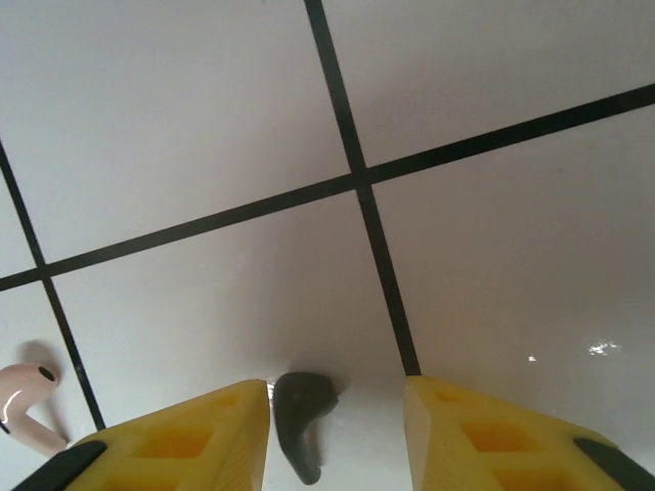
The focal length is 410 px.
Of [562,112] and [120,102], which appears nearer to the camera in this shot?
[562,112]

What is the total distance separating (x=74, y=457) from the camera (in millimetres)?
60

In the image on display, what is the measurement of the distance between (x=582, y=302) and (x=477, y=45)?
60mm

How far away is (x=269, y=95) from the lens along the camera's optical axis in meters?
0.096

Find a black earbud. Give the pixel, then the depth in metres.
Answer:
(303, 408), 0.100 metres

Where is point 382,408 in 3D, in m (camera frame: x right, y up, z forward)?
(0.014, -0.041, 0.104)

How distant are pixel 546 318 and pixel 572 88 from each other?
50 millimetres

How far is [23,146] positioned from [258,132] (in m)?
0.072

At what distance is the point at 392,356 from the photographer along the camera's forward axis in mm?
101

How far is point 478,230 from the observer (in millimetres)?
91

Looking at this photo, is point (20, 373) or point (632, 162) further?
point (20, 373)

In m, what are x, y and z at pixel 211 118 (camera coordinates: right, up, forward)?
(-0.029, 0.033, 0.101)

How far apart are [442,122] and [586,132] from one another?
0.029m

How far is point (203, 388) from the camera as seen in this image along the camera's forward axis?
115 millimetres

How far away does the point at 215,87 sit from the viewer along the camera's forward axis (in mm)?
99

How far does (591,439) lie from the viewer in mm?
62

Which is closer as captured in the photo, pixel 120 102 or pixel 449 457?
pixel 449 457

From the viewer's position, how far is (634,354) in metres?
0.088
